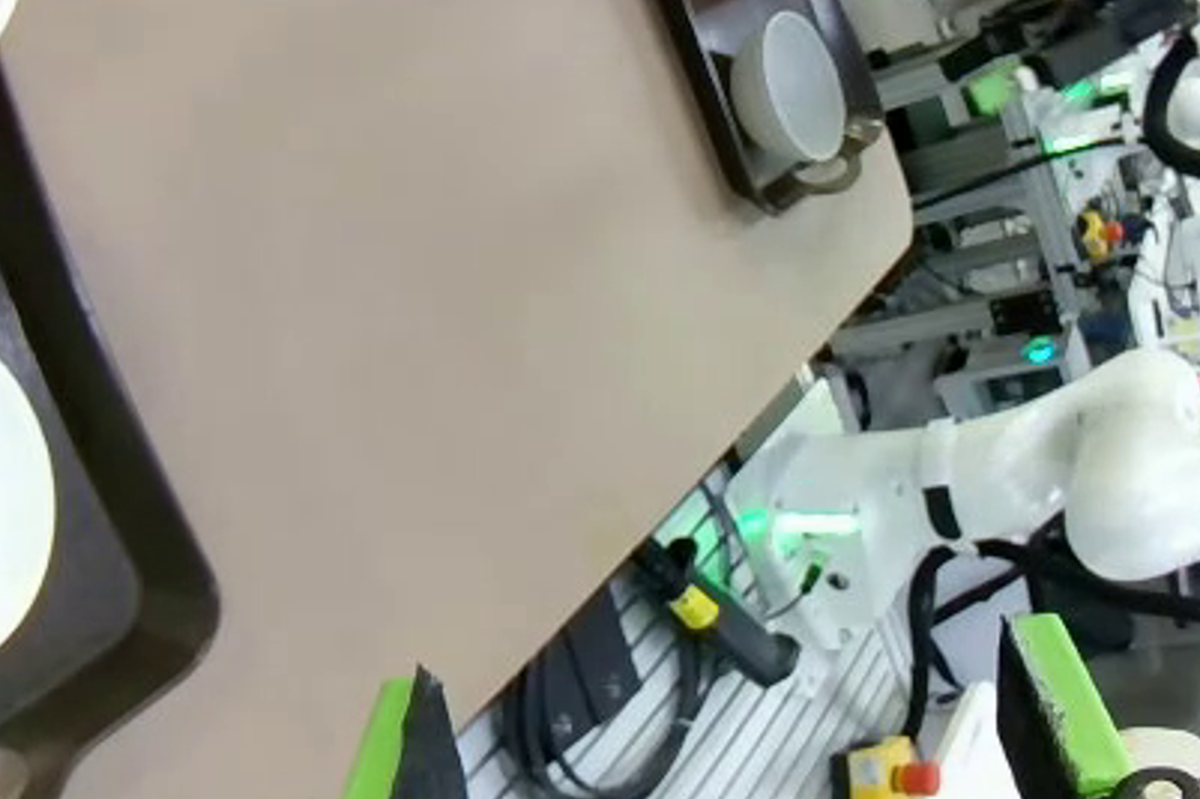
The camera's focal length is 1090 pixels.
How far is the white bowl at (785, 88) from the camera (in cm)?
87.7
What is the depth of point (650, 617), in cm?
92.8
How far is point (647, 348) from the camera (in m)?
0.758
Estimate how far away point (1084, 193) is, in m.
2.626
